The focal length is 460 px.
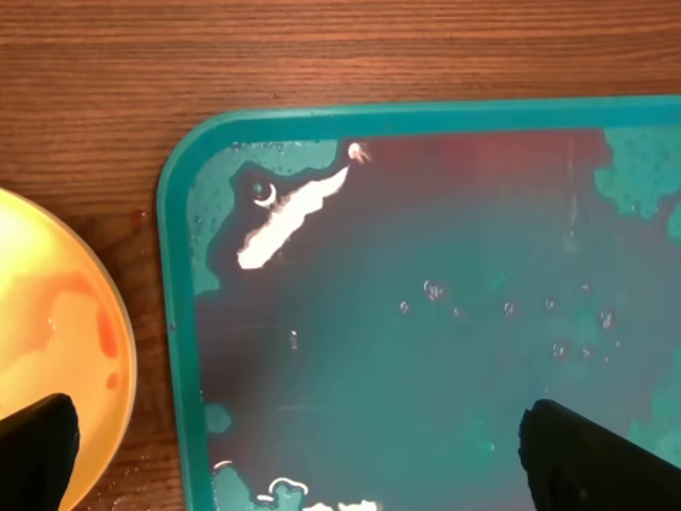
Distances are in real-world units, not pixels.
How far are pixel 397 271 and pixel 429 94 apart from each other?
0.105 m

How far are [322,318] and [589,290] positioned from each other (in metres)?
0.174

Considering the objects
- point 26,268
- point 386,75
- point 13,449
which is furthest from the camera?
point 386,75

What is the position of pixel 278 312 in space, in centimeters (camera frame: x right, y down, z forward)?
(-3.5, 3.2, 25.4)

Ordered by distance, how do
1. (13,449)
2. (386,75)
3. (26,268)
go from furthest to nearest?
1. (386,75)
2. (26,268)
3. (13,449)

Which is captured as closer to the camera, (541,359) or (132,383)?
(132,383)

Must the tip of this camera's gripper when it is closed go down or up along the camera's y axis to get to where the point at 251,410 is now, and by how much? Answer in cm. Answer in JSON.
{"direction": "down", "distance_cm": 5.3}

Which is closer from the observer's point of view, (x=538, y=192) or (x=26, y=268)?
(x=26, y=268)

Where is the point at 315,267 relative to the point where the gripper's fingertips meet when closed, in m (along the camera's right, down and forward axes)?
(-0.005, -0.027, 0.163)

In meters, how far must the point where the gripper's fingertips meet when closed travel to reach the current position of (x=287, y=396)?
0.171

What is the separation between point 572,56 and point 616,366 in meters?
0.200

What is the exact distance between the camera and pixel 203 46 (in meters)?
0.239

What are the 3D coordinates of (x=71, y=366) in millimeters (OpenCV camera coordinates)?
(-136, 56, 220)

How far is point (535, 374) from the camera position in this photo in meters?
0.298

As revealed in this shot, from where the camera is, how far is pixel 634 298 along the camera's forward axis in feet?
1.029

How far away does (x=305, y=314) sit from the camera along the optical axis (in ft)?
0.847

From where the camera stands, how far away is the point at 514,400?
295 mm

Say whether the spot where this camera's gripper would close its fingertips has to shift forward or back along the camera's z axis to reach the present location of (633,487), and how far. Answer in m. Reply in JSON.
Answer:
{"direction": "back", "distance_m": 0.026}

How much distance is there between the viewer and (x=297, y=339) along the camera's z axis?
0.846 ft

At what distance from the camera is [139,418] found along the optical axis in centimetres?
24.1

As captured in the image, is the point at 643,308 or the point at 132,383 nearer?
the point at 132,383

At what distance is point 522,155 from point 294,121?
142 millimetres

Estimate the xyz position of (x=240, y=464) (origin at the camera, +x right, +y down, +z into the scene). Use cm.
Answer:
(-5.6, 11.7, 25.3)

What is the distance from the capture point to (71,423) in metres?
0.089

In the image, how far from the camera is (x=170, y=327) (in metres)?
0.233

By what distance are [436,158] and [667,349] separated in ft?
0.679

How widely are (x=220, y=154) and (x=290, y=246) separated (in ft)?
0.203
